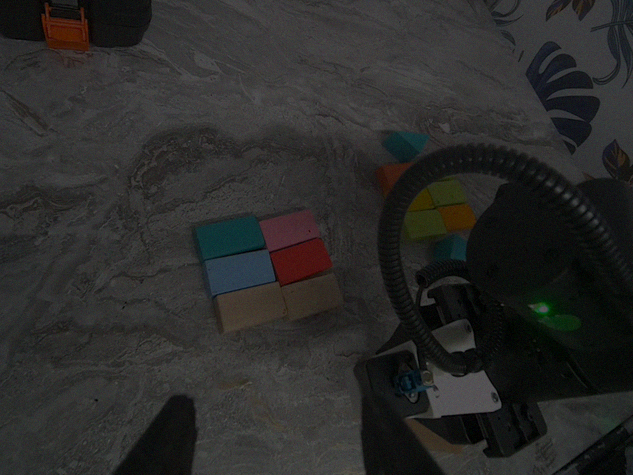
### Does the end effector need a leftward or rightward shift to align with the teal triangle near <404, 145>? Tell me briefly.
That's right.

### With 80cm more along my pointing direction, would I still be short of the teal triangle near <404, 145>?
No

